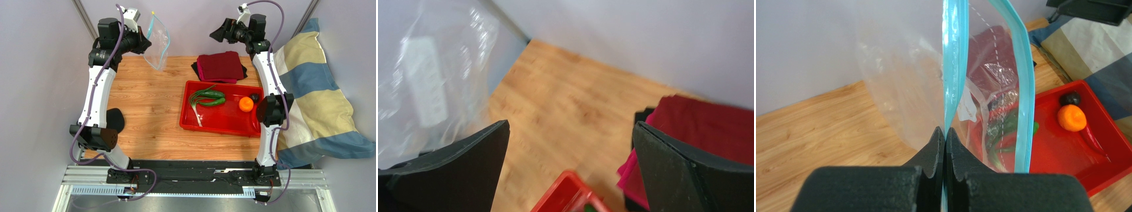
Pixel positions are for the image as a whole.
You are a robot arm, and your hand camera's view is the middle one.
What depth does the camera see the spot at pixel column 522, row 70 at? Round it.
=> Roughly 79 cm.
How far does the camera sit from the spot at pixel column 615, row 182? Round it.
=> I'd estimate 45 cm.
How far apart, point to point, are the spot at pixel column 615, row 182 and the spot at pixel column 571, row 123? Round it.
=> Somewhere around 19 cm.
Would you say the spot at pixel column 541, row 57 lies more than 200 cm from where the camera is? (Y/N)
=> N.
